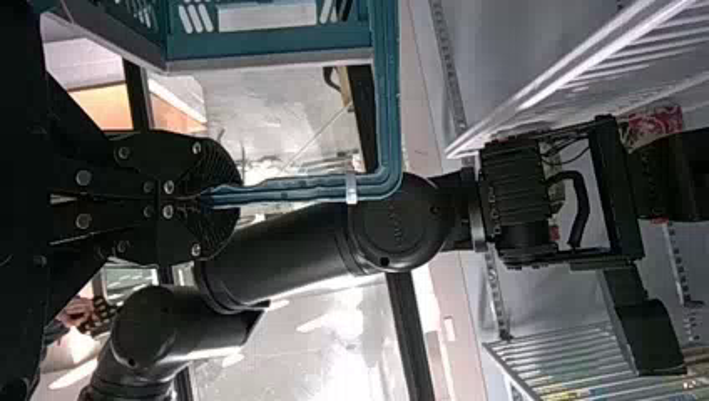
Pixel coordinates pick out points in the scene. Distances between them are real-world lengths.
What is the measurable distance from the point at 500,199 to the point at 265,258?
192mm

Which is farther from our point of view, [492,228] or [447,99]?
[447,99]

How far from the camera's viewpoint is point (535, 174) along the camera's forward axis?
26.4 centimetres

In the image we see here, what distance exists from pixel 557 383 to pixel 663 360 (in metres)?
0.243

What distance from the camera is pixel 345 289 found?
709 mm

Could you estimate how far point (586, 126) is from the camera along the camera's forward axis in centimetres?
25.1

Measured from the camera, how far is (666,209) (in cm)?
22.4

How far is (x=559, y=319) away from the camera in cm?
54.7

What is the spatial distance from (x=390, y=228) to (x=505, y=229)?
0.292 feet

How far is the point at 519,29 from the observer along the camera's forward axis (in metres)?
0.570

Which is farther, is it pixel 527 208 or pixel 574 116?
pixel 574 116

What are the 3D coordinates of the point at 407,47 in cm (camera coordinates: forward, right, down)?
(58.9, 8.5, -24.7)

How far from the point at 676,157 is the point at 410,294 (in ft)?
1.355

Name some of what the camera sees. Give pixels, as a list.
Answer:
- basket (268, 49)

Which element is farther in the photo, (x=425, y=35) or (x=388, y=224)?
(x=425, y=35)

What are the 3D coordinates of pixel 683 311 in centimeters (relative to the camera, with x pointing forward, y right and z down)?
(53.2, 48.6, 16.7)

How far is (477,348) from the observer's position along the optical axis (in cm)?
55.6

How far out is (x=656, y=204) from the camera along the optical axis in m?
0.228
